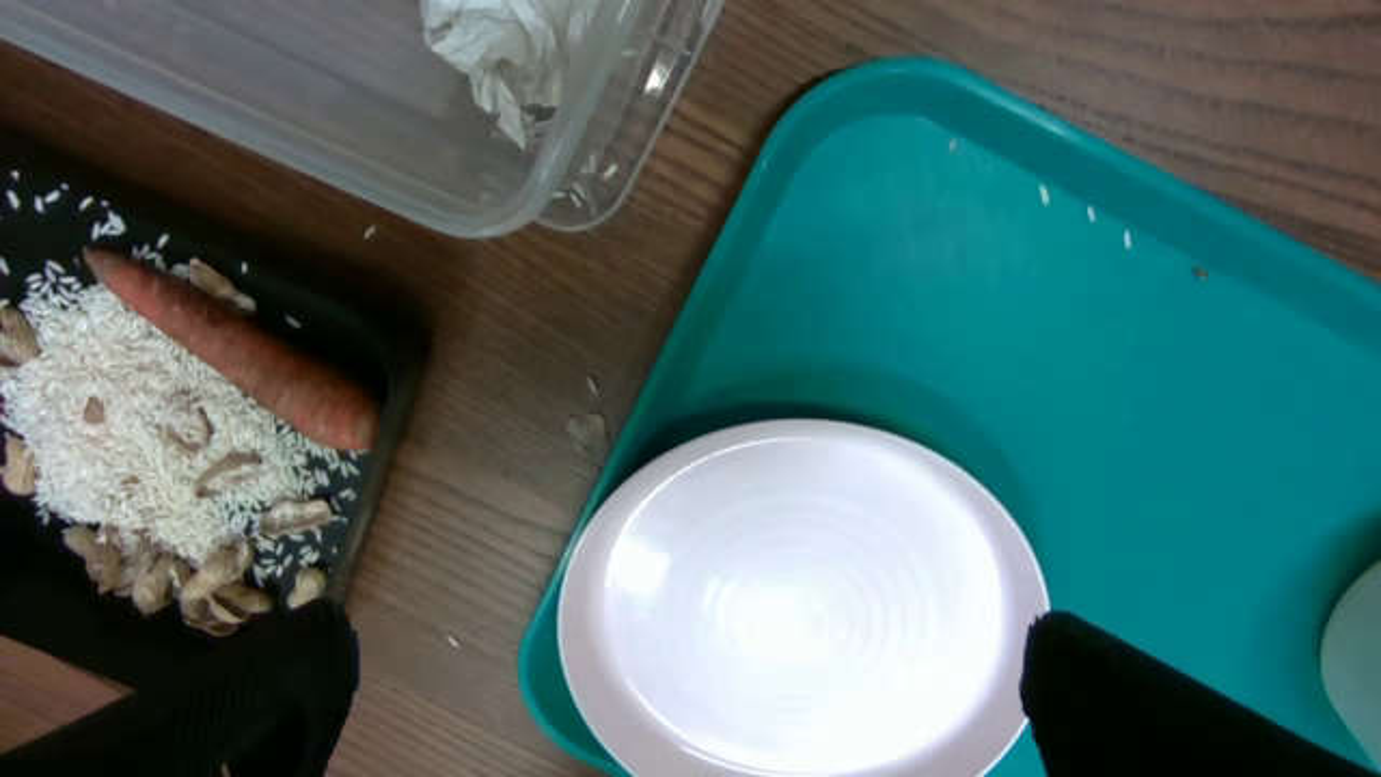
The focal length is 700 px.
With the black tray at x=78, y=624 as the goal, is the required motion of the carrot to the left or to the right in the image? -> left
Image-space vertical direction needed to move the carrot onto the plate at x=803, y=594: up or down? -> down
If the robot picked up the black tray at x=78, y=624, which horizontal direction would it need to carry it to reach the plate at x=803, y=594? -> right
